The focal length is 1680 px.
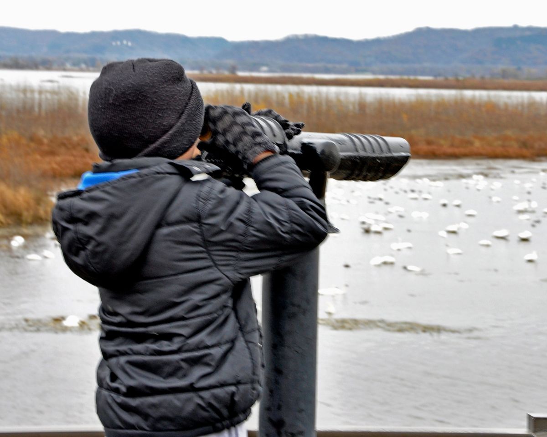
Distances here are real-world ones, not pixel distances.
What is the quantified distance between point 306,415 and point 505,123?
49461mm

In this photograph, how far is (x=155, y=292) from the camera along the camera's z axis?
3.64 metres

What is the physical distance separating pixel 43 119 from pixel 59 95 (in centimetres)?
716

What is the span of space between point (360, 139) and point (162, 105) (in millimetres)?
1205

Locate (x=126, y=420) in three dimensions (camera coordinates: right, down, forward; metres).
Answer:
(-0.32, 0.44, 3.64)

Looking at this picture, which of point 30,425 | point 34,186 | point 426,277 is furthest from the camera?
point 34,186

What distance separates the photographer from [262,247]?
3.69 meters

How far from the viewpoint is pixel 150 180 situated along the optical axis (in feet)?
11.6

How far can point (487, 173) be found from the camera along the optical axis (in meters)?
35.9

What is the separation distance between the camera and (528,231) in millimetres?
20937

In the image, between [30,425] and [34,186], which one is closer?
[30,425]

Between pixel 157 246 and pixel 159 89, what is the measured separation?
34 centimetres

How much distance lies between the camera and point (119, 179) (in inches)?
140

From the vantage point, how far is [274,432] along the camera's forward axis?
4.73 metres

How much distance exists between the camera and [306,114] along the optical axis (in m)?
45.2

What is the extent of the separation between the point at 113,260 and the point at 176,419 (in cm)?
36

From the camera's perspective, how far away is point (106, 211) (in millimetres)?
3549

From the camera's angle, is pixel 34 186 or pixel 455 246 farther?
pixel 34 186

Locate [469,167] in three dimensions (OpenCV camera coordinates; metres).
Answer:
(4.55, -1.19, 38.94)

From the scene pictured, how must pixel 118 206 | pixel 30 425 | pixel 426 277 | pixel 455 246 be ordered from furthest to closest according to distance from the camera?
pixel 455 246 → pixel 426 277 → pixel 30 425 → pixel 118 206

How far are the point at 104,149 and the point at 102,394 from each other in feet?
1.80

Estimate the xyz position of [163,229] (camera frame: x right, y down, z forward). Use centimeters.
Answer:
(-24, 2, 361)
